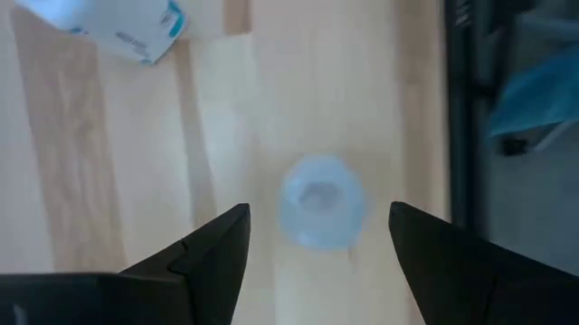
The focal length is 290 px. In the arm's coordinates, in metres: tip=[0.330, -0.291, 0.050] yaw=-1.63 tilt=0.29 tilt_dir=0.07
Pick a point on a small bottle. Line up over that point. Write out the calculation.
Small bottle: at (324, 203)
Where the gripper would land: (315, 194)
Error right in the picture ≈ 0.005 m
Error up in the picture ≈ -0.006 m
Picture right, in the arm's axes = (cos(yaw), sin(yaw)) = (cos(-1.63), sin(-1.63)) = (-0.059, -0.998)
Picture up, in the arm's axes = (-sin(yaw), cos(yaw)) = (0.998, -0.059)
Move = error right × picture right + error up × picture up = 0.005 × (-0.059, -0.998) + (-0.006) × (0.998, -0.059) = (-0.006, -0.005) m
New position = tip + move = (0.330, -0.291) + (-0.006, -0.005) = (0.324, -0.296) m
Distance to move = √((-0.006)² + (-0.005)²) = 0.008 m
Lined up before the move (within 0.02 m)? 0.008 < 0.02, so yes
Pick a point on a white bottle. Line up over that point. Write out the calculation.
White bottle: at (136, 26)
Where the gripper would land: (315, 194)
Error right in the picture ≈ -0.077 m
Error up in the picture ≈ 0.078 m
Picture right, in the arm's axes = (cos(yaw), sin(yaw)) = (cos(-1.63), sin(-1.63)) = (-0.059, -0.998)
Picture up, in the arm's axes = (-sin(yaw), cos(yaw)) = (0.998, -0.059)
Move = error right × picture right + error up × picture up = -0.077 × (-0.059, -0.998) + 0.078 × (0.998, -0.059) = (0.082, 0.072) m
New position = tip + move = (0.330, -0.291) + (0.082, 0.072) = (0.412, -0.219) m
Distance to move = √(0.082² + 0.072²) = 0.109 m
Lined up before the move (within 0.02 m)? 0.109 ≥ 0.02, so no
